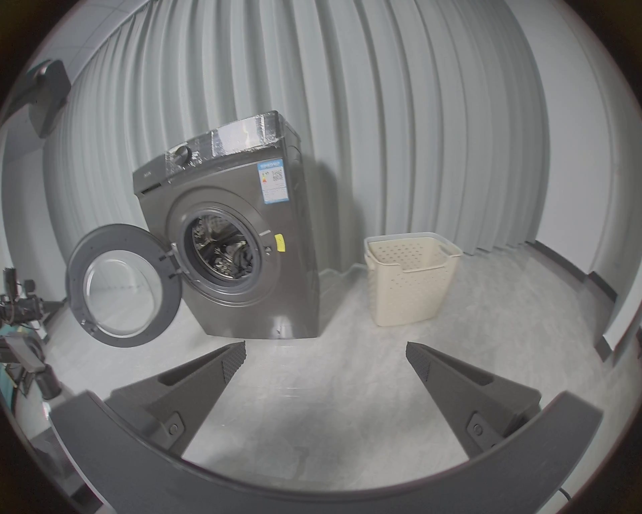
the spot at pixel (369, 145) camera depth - 839 millimetres
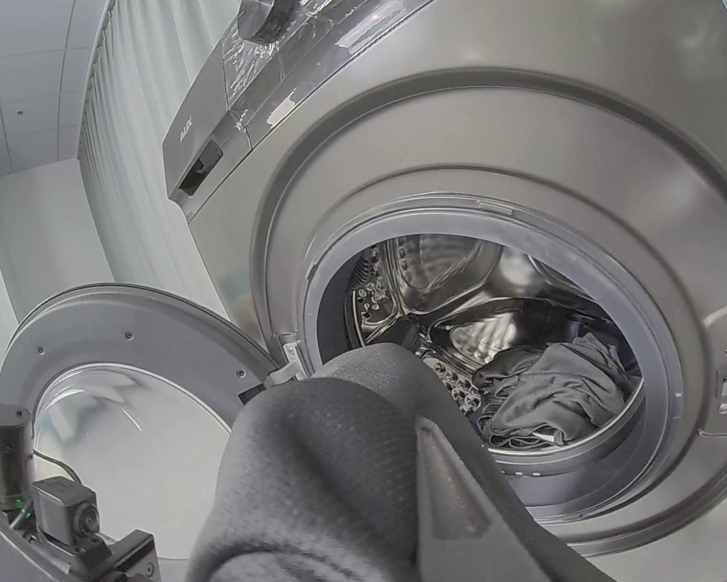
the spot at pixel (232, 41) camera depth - 212 millimetres
